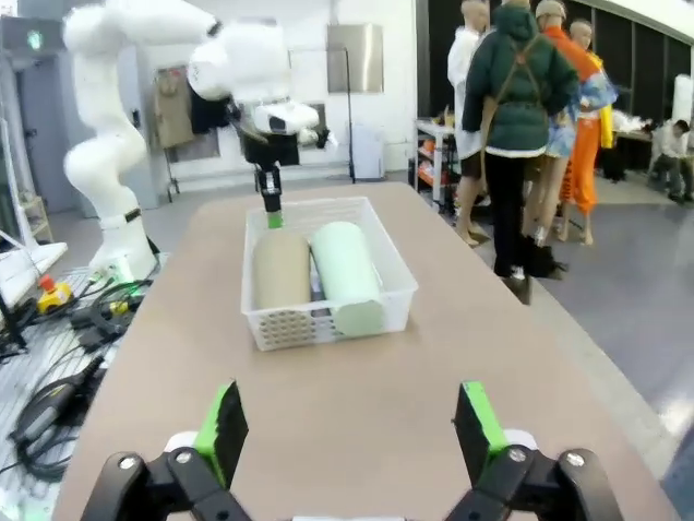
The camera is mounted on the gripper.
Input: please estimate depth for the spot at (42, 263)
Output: It's about 0.986m away.
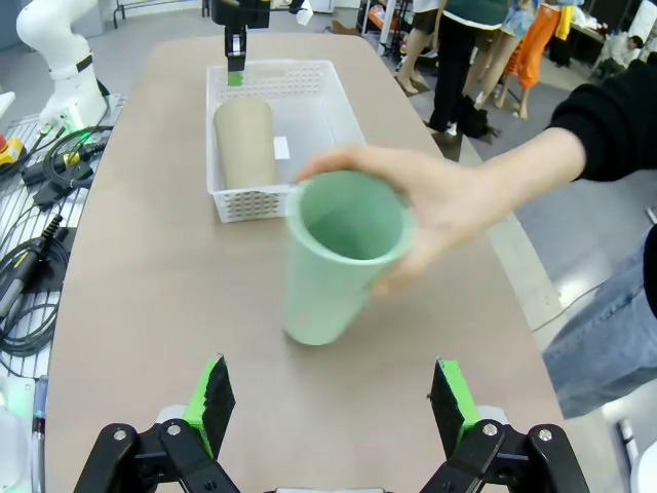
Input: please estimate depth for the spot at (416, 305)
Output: It's about 0.444m away.
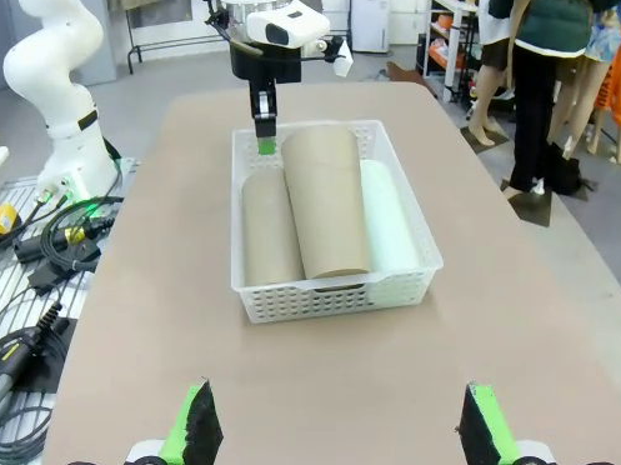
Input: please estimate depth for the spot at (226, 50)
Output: It's about 4.001m away.
